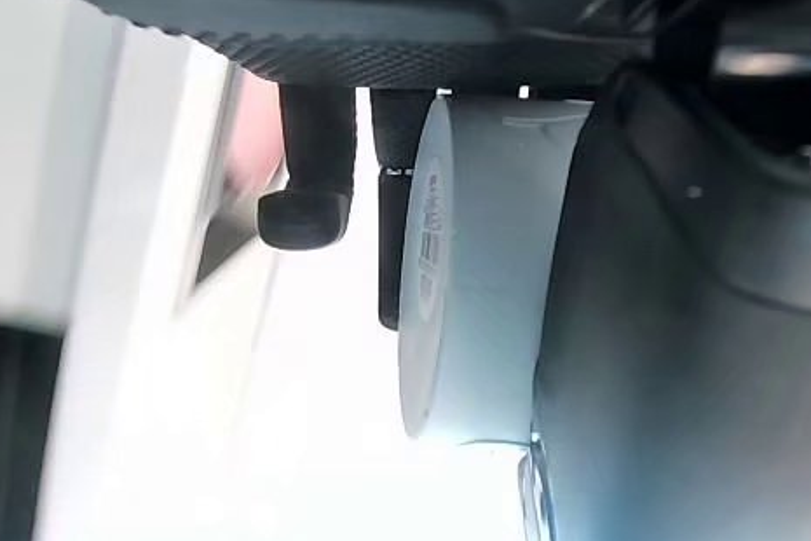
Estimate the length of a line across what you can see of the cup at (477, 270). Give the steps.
Actual span ≈ 5.8 cm
Opposite edges: (446, 439), (510, 98)
Span in the image = √((510 - 446)² + (439 - 98)²) = 347 px
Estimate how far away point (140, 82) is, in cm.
31.7
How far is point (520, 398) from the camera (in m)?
0.08
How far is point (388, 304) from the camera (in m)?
0.15
